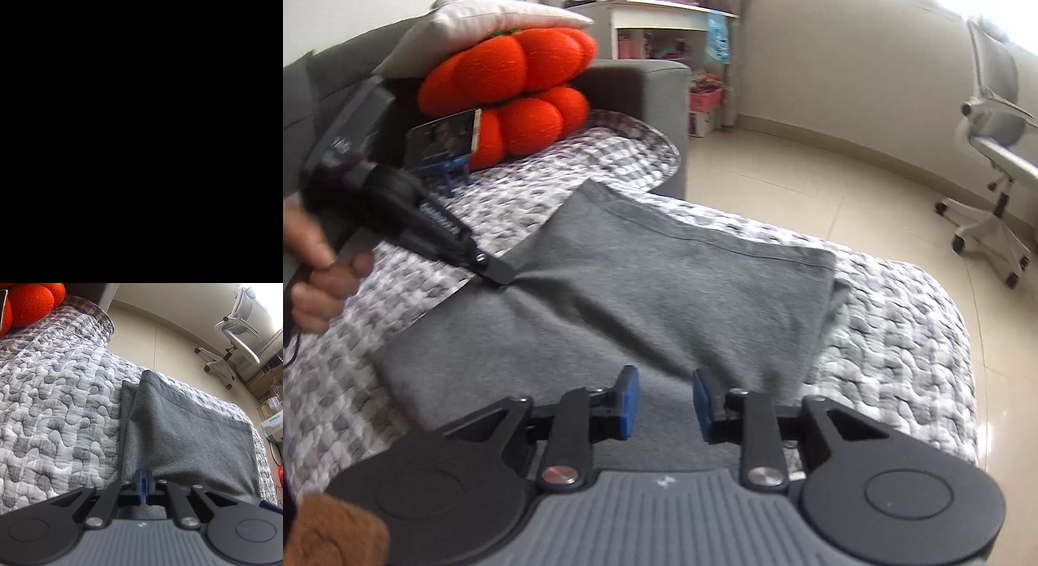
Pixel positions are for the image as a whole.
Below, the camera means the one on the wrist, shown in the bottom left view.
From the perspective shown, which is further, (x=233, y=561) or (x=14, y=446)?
(x=14, y=446)

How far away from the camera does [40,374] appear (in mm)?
179

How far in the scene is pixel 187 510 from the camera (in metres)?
0.07

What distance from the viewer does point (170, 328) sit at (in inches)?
68.09

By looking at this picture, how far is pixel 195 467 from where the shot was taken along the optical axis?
0.594 feet

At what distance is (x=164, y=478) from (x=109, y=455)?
0.210ft

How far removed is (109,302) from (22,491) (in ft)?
2.05

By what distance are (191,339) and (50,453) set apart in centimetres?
214.2

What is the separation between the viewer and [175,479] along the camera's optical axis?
0.17 metres

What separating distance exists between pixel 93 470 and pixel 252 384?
2.35m

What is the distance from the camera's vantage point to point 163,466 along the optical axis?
0.17 metres

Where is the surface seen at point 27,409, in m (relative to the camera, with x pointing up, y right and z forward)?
(0.019, -0.130, 0.152)

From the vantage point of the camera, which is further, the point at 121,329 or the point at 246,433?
the point at 121,329

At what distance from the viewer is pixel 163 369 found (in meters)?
1.11

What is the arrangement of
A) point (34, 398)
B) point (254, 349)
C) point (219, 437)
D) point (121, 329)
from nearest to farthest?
point (34, 398) < point (219, 437) < point (121, 329) < point (254, 349)

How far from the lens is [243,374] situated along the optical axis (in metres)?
1.85

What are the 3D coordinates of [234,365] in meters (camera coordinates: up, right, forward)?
(0.880, 1.338, 1.959)
